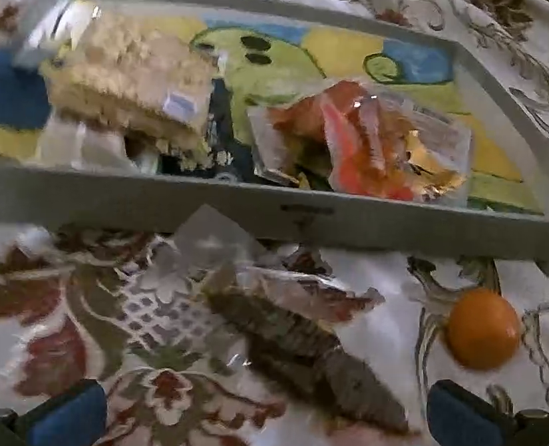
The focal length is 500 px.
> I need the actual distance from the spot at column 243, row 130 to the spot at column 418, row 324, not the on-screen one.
15.4cm
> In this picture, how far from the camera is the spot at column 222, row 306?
18.0cm
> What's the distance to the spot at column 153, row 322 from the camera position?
17.2cm
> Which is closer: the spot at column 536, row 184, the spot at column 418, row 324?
the spot at column 418, row 324
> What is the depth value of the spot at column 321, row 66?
38.1cm
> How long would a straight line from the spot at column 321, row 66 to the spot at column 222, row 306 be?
26.0cm
